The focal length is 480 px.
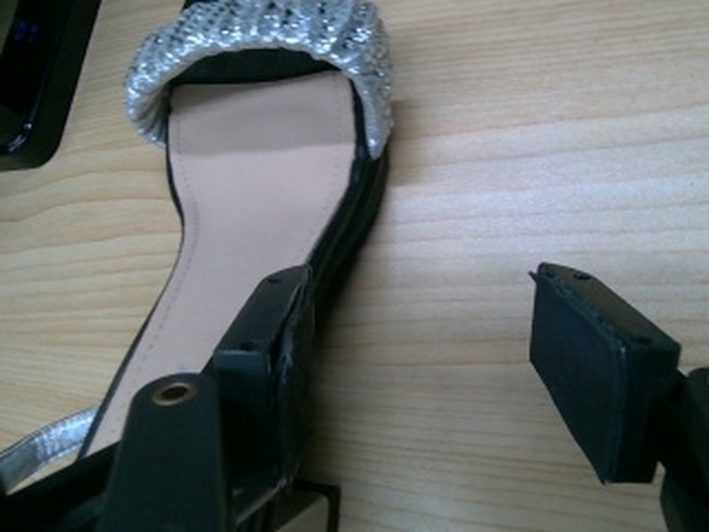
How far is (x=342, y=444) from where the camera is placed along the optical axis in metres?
0.14

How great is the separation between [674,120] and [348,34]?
9.7 centimetres

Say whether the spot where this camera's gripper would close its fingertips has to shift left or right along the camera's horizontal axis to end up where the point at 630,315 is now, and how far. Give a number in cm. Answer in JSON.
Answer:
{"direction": "right", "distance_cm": 2.8}

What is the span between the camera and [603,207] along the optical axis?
0.13m

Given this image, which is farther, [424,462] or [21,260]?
[21,260]

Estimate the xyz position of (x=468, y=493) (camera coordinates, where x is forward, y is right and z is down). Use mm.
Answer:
(126, 31, 61)

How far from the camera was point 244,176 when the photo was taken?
0.543 feet

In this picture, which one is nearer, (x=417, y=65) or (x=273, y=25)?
(x=273, y=25)

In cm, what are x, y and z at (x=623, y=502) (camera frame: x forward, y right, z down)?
(11.3, 6.6, 5.8)

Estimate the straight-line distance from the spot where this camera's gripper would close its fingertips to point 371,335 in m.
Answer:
0.04

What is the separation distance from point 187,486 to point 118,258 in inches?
6.49

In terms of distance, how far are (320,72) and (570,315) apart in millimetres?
125

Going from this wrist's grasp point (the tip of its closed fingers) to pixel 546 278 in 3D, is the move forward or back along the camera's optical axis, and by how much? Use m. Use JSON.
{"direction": "back", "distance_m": 0.021}

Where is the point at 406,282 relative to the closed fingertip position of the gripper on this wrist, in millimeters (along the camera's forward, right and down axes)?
(38, 1, -3)

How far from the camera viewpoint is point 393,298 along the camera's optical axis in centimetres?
15.0

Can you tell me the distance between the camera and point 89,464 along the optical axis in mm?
69

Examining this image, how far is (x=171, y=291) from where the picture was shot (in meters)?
0.14

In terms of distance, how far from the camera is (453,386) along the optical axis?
13.5 centimetres

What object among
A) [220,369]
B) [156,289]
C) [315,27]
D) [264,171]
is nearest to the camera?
[220,369]

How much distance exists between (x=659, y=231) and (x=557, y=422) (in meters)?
0.06

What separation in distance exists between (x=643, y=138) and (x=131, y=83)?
0.534 feet

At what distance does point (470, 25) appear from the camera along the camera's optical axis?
0.551ft

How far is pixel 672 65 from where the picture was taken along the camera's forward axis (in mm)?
138

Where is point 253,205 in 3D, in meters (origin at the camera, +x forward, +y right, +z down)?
(0.157, -0.032, -0.020)

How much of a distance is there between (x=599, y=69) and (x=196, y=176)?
5.47 inches

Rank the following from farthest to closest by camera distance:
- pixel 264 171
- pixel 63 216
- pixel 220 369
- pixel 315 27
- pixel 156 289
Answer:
pixel 63 216, pixel 156 289, pixel 264 171, pixel 315 27, pixel 220 369

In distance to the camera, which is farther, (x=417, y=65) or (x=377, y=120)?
(x=417, y=65)
